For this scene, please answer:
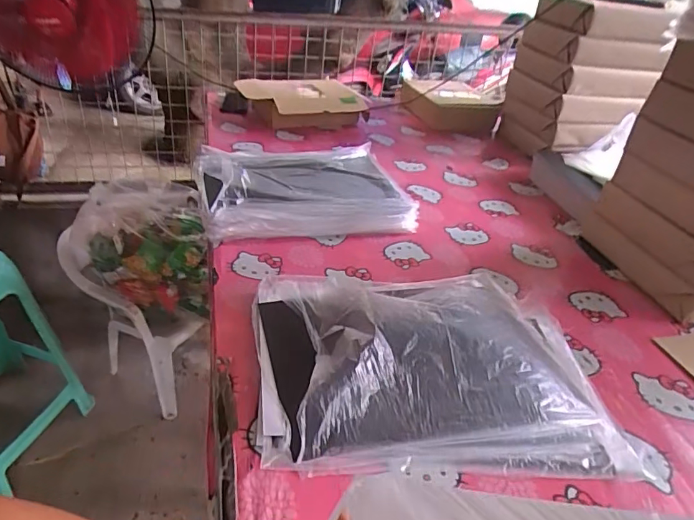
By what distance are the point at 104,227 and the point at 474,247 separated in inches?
36.14

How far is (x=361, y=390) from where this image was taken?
1.716 feet

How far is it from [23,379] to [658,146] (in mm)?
1828

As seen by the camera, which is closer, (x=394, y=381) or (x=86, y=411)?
(x=394, y=381)

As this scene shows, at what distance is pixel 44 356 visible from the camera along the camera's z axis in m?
1.438

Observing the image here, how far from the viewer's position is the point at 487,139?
1.436 m

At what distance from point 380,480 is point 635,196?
73.0cm

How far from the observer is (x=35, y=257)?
1692 millimetres

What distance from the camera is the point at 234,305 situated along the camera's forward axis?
0.701 metres

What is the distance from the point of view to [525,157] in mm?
1263

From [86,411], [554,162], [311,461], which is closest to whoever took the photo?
[311,461]

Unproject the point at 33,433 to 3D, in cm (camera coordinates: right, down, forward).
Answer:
(-93.1, 51.5, 133.8)

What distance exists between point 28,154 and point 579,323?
1.519 m

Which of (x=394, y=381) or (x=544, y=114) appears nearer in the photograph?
(x=394, y=381)

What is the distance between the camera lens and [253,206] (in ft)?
2.741

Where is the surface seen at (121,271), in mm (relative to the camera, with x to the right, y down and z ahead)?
(-578, 30, 1174)

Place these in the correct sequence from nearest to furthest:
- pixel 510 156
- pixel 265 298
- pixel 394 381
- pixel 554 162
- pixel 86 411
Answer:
pixel 394 381
pixel 265 298
pixel 554 162
pixel 510 156
pixel 86 411

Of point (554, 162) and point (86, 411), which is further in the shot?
point (86, 411)

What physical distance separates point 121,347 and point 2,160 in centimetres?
67.5

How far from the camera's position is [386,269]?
32.55 inches

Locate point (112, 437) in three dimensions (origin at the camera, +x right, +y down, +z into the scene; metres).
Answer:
(-0.737, 0.558, 1.436)

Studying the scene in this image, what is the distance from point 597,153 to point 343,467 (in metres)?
1.040

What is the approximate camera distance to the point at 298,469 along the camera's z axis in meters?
0.489
